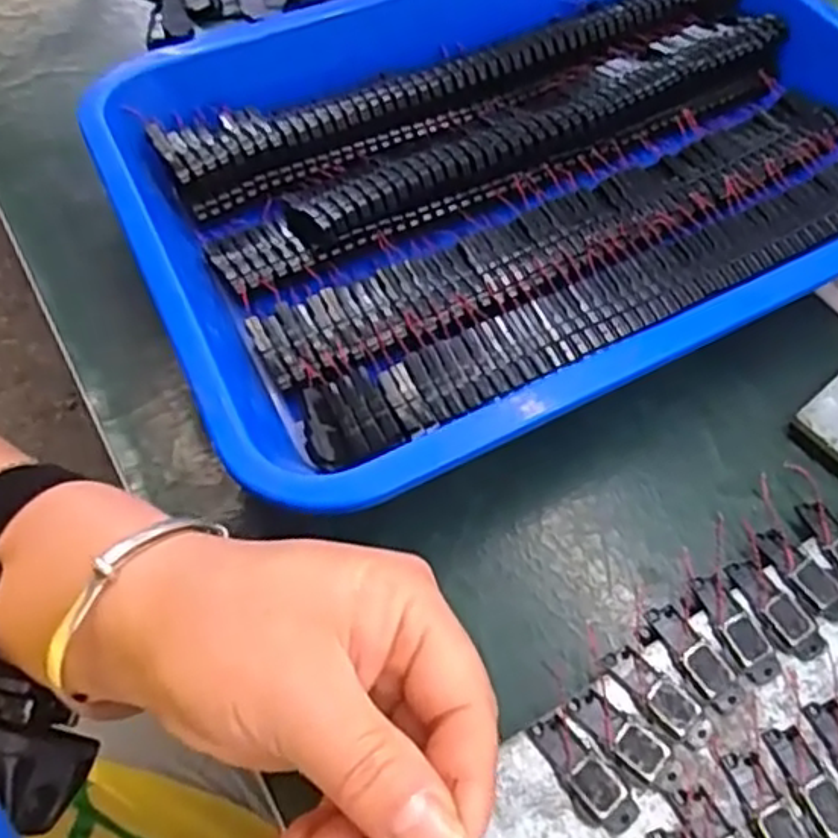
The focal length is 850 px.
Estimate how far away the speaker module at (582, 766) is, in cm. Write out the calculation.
Opposite edges: (543, 719), (626, 830)
Physical span ≈ 4.3 cm
Span in the image = √((626 - 543)² + (830 - 719)²) = 139 px
Distance = focal length × physical span / span in the image = 850 × 4.3 / 139 = 26.3 cm
